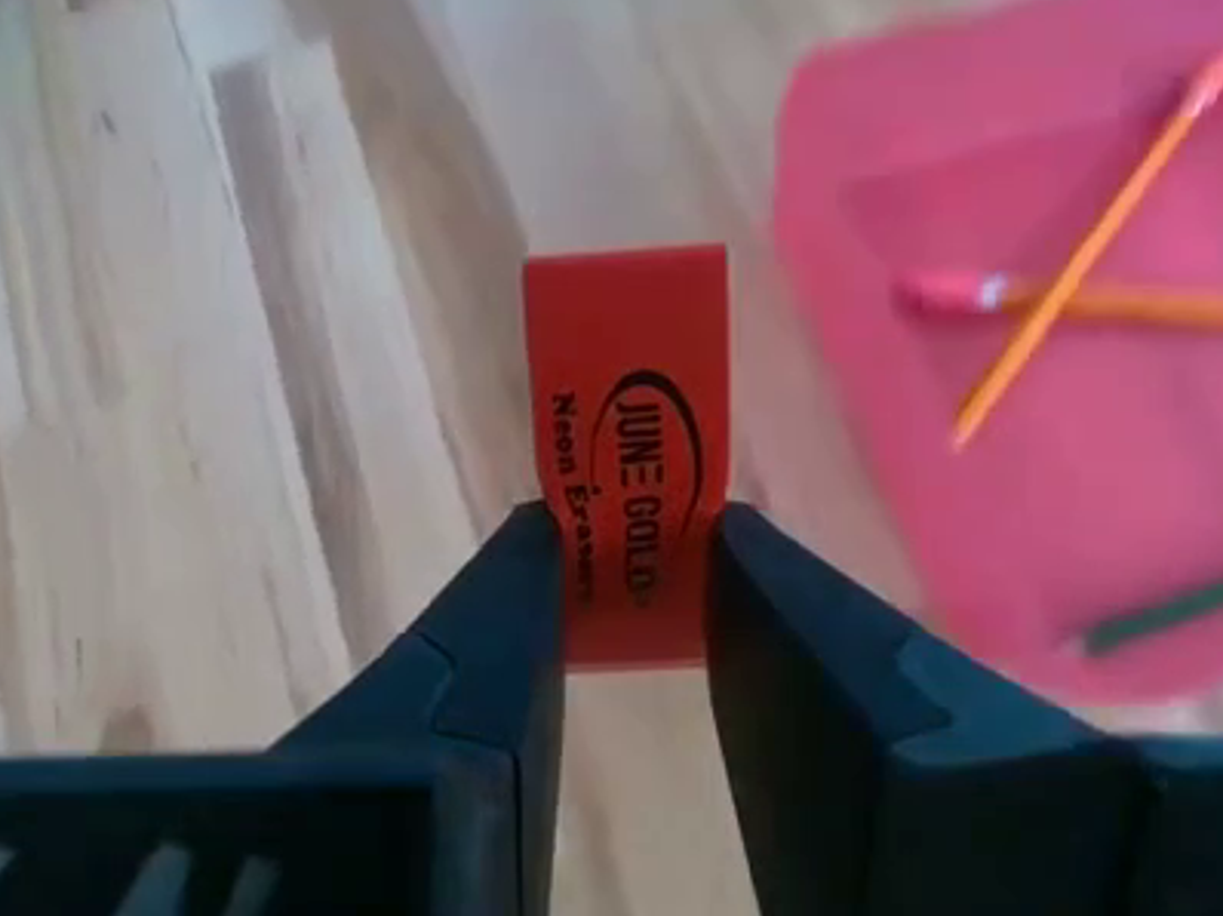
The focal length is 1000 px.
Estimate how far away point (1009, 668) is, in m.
0.28
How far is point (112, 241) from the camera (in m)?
0.33
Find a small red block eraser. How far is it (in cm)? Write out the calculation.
Pixel: (622, 450)
Edge pixels: (539, 464), (729, 452)
Apparent size = sqrt((729 - 539)**2 + (464 - 452)**2) = 190 px
Actual size ~ 1.9 cm
Distance from the camera = focal length * actual size / apparent size = 1000 * 1.9 / 190 = 10.0 cm
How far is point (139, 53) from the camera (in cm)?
35.2
